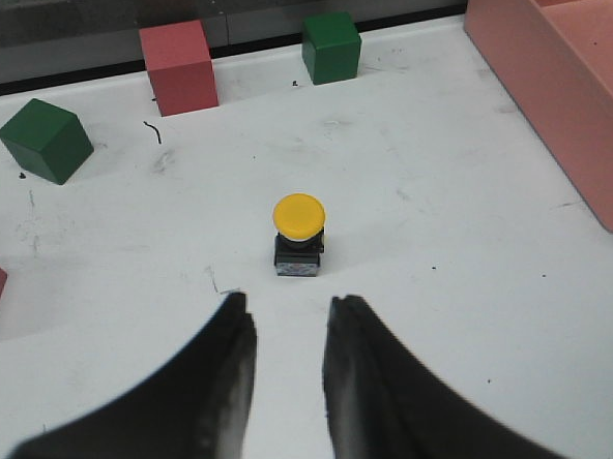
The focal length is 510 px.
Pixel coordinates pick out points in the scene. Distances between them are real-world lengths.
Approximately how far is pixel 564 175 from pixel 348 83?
0.749 feet

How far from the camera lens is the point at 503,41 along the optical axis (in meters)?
0.507

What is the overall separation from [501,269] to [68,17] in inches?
17.45

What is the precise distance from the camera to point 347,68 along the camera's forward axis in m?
0.522

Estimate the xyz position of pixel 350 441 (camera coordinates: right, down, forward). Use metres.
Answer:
(0.008, 0.040, 0.097)

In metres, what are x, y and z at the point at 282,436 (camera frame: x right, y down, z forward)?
(-0.017, 0.140, 0.350)

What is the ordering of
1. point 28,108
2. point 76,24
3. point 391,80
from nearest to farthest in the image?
1. point 28,108
2. point 76,24
3. point 391,80

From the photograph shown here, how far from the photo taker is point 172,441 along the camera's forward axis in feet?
0.203

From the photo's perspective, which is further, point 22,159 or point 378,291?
point 22,159

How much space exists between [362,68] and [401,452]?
20.37 inches

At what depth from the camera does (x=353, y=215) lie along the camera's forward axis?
1.471 feet

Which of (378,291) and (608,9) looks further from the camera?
(608,9)

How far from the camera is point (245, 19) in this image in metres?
0.518

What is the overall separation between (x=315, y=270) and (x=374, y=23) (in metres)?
0.323

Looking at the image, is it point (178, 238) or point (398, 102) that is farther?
point (398, 102)

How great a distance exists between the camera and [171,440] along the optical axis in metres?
0.062

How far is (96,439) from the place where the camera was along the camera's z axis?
6.3cm

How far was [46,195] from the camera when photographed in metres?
0.450

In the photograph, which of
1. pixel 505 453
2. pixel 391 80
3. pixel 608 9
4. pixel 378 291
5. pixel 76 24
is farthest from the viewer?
pixel 608 9

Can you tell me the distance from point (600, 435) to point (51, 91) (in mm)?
564

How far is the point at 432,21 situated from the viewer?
58.5 cm

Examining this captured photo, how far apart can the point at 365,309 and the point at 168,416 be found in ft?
0.179

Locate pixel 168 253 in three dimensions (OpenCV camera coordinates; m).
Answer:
(-0.115, 0.020, 0.422)
